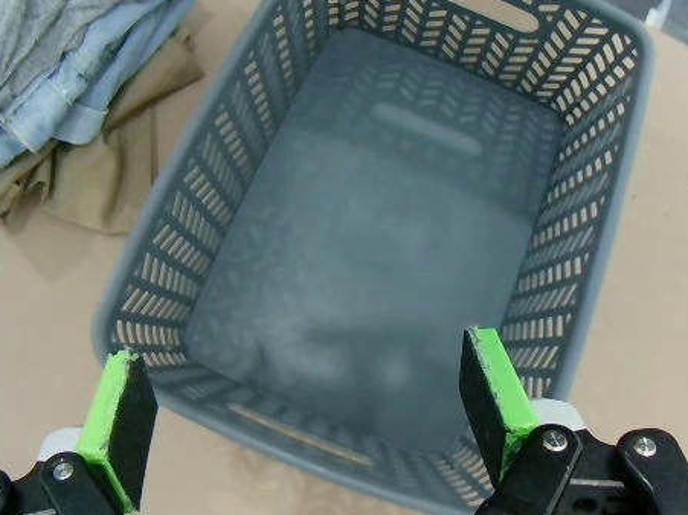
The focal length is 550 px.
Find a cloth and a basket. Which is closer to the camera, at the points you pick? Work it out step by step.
Cloth: pixel (63, 105), depth ≈ 30.4 cm
Basket: pixel (395, 174), depth ≈ 40.7 cm
Comparison: 30.4 < 40.7
Closer: cloth
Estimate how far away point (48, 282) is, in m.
0.35
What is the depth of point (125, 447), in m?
0.10
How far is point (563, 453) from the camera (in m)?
0.09
